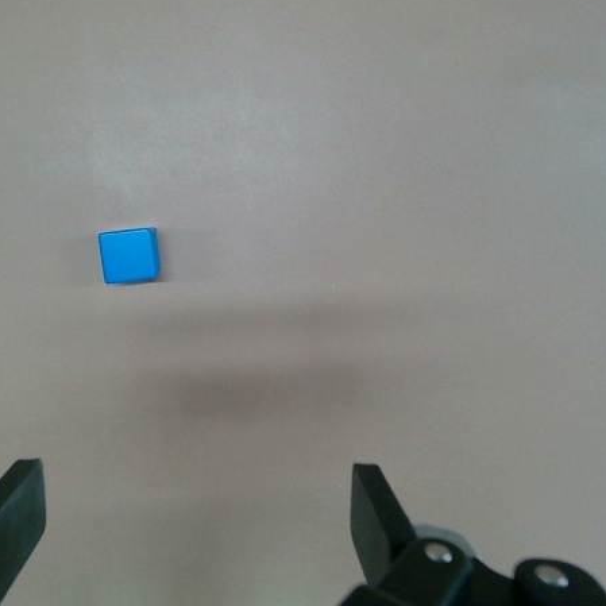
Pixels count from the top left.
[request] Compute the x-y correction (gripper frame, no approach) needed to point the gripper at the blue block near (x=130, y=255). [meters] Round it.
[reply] 0.09 meters to the left, 0.05 meters up
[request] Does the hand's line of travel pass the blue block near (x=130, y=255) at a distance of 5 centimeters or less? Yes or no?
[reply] no
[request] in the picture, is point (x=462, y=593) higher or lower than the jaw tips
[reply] lower
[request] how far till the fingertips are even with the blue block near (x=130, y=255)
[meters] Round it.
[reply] approx. 0.35 meters
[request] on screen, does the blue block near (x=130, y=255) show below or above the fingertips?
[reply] above
